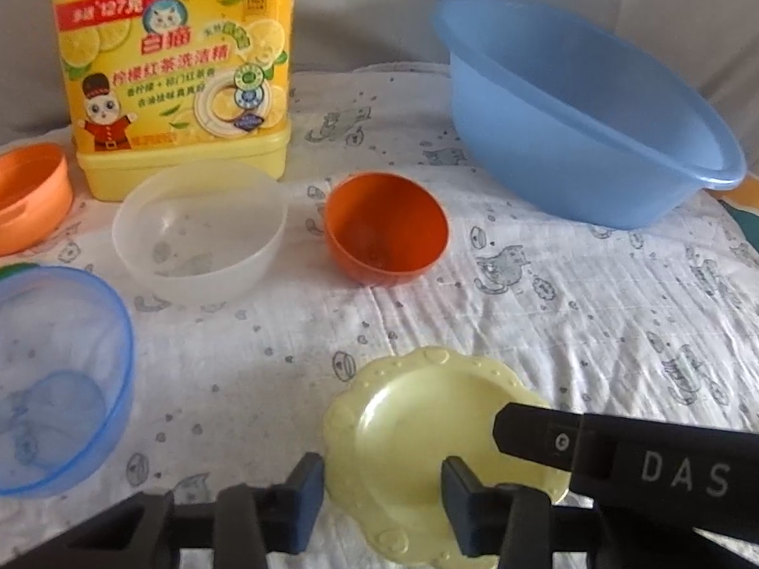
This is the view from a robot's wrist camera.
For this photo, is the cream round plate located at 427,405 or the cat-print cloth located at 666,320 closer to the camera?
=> cream round plate
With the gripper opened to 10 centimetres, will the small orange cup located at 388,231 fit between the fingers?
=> yes
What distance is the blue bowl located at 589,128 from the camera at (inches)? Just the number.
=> 8.7
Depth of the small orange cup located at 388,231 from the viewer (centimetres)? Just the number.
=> 25.8
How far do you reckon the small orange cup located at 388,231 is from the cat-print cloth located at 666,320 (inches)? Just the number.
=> 7.5
